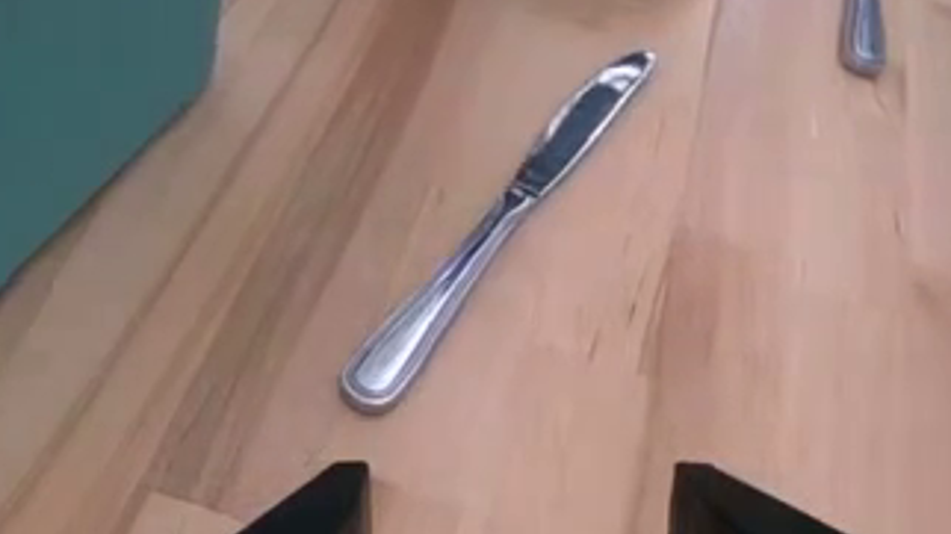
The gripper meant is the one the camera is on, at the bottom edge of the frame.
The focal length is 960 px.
| gripper advance to level with the silver knife near (388,364) | 182 mm |
| L/R of the silver knife near (388,364) w.r.t. gripper | Left |
